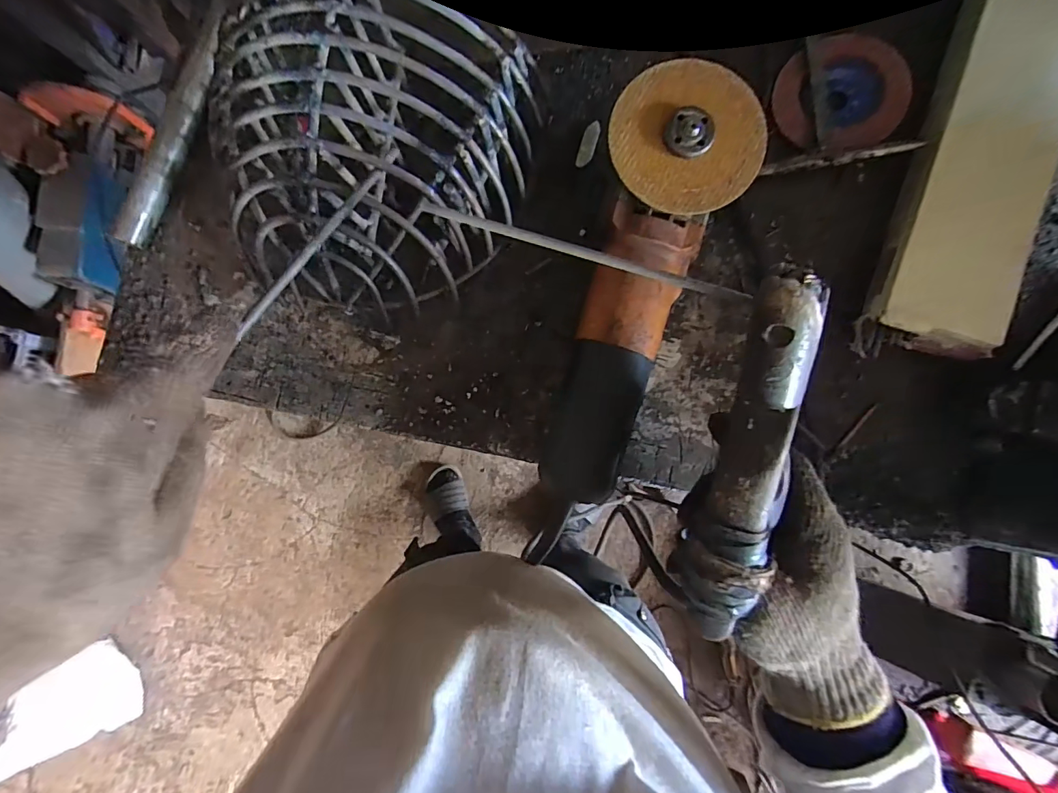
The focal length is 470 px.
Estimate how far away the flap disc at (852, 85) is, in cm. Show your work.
Endpoints: (771, 93), (912, 93)
Physical size: about 10.8 cm
Apparent size = 912 - 771 = 141 px
Depth = focal length * physical size / apparent size = 470 * 10.8 / 141 = 36.0 cm
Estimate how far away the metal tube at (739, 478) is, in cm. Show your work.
Endpoints: (819, 278), (701, 634)
Physical size: about 15.7 cm
Apparent size = sqrt((819 - 701)^2 + (634 - 278)^2) = 375 px
Depth = focal length * physical size / apparent size = 470 * 15.7 / 375 = 19.7 cm
